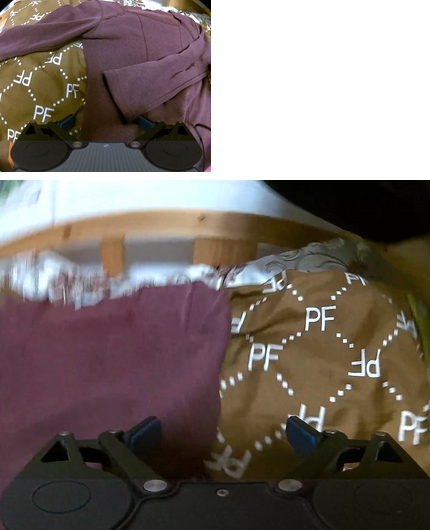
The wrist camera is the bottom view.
How far back is the wooden bed rail @ (165, 225) relative to point (391, 296), as seen by the camera (centimeters)? Round it. Say it as you would aloud. -> eighteen centimetres
Give me the depth of point (206, 427). [centimeters] Round it. Say it as you would aloud. -> nineteen centimetres
In three-dimensional space, how far apart are point (249, 435) and the wooden bed rail @ (165, 225) (centimeters)? Round it. Say it as you would aloud. -> thirty-eight centimetres
How far from the camera would you say point (331, 329) is (centimeters)? Round it. Say it as you would aloud. -> twenty centimetres
Tell me the distance from the viewpoint to point (132, 460). [centimeters] Round it. Say it as you would aloud. -> seven centimetres
Depth check: which is nearer the camera, point (31, 312) or point (249, 435)? -> point (249, 435)
Along the viewing direction, how far away is point (79, 281) (centimeters)? Round it. Say it as you would aloud. -> thirty-nine centimetres
